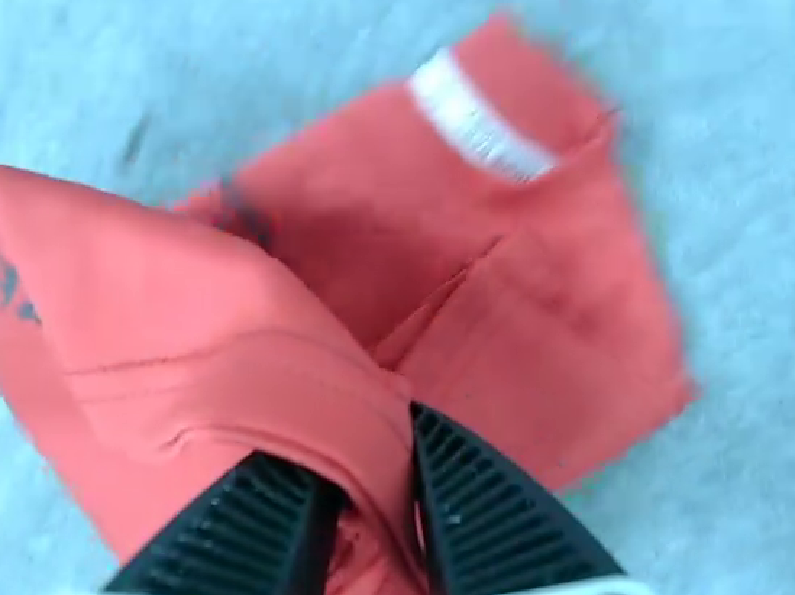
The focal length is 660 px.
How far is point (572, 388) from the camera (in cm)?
19.7
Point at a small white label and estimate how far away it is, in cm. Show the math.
Pixel: (471, 116)
Edge pixels: (420, 67), (528, 178)
Size in pixels = sqrt((528 - 420)**2 + (178 - 67)**2) = 155 px
True size ~ 5.0 cm
Distance from the camera = focal length * true size / size in pixels = 660 * 5.0 / 155 = 21.3 cm
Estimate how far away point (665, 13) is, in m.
0.22
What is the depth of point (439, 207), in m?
0.20
